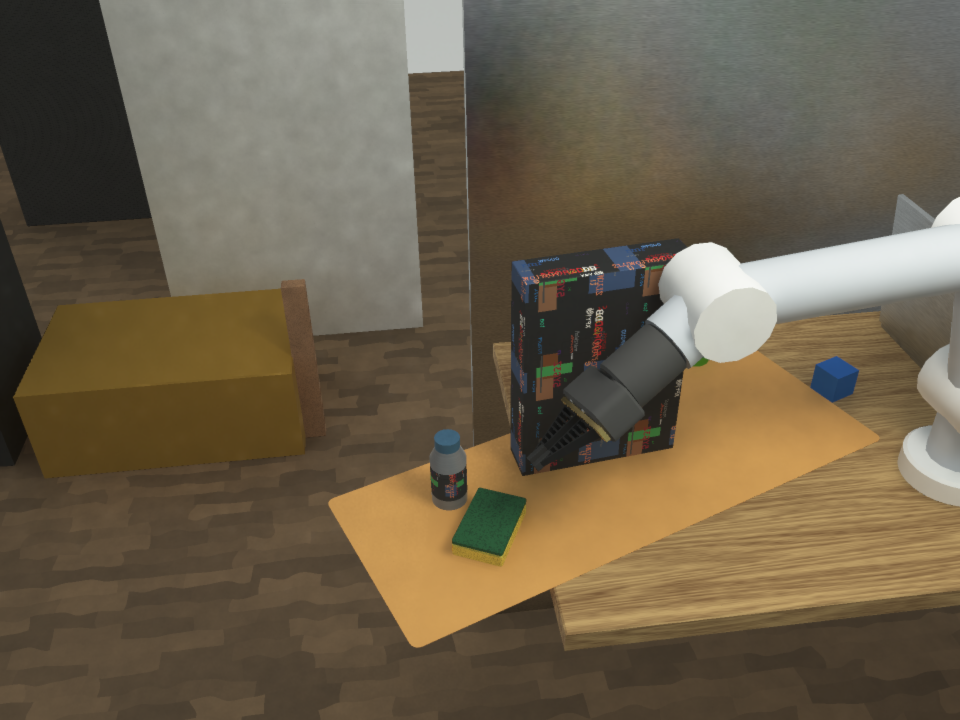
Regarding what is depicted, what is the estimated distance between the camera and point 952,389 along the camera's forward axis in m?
1.047

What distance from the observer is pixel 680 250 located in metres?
1.045

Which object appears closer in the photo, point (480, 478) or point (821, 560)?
point (821, 560)

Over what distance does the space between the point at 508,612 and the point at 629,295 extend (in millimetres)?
1254

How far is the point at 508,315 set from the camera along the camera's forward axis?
1.633 metres

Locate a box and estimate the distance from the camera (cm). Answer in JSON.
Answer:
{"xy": [581, 333], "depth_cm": 104.4}

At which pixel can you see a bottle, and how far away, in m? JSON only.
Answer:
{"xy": [448, 471], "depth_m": 1.064}

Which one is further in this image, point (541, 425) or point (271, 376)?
point (271, 376)

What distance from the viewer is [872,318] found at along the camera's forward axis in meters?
1.437

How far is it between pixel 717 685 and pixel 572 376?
115.6 centimetres

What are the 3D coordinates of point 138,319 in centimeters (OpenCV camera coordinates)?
(-98.3, -11.7, 262.2)

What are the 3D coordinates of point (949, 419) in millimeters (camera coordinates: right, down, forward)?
(546, 69, 1059)

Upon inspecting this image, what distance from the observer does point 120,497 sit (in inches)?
95.70

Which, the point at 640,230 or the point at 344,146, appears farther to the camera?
the point at 344,146

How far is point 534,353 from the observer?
1.042 metres

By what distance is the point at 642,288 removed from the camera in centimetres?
103.0

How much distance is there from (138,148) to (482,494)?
1.980m

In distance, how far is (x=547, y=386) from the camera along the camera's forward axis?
3.526 ft

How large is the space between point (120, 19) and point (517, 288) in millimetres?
1904
